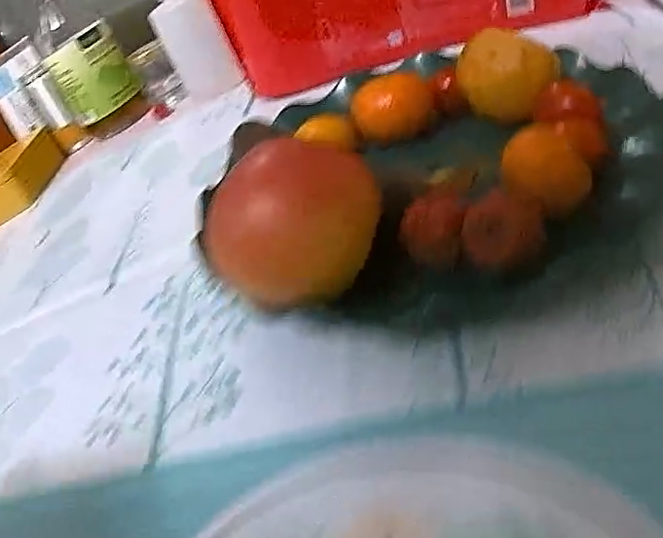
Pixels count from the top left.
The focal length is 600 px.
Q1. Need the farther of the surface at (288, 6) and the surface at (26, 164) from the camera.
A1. the surface at (26, 164)

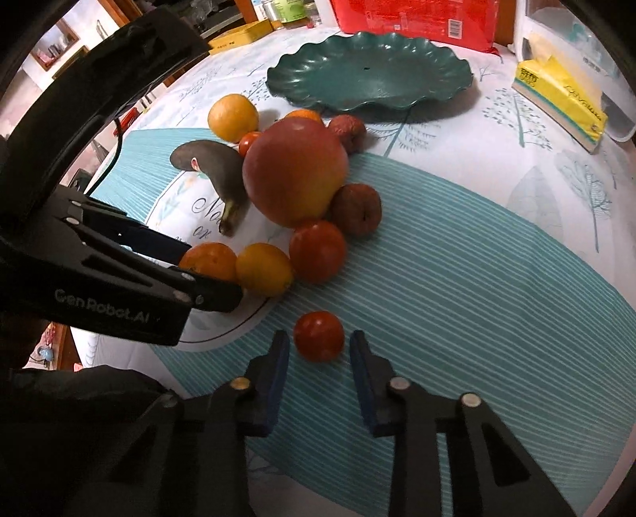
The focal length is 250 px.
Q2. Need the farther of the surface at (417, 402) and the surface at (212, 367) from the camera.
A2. the surface at (212, 367)

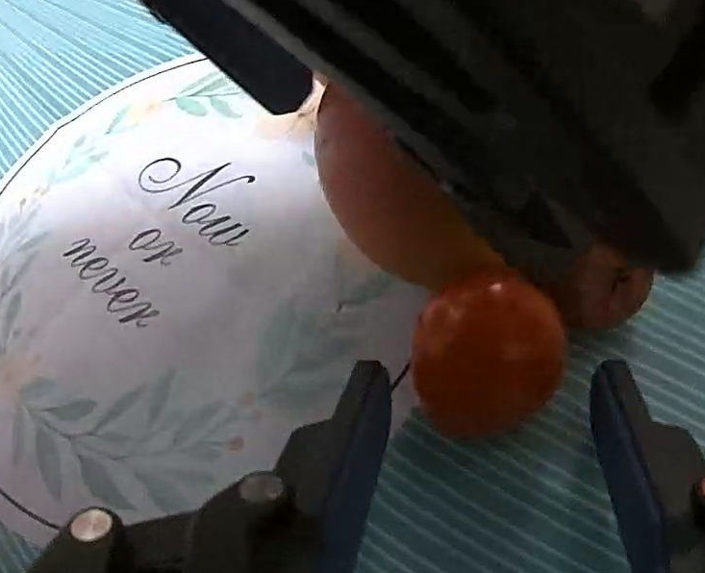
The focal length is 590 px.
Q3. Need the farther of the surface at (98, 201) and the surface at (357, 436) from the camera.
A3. the surface at (98, 201)

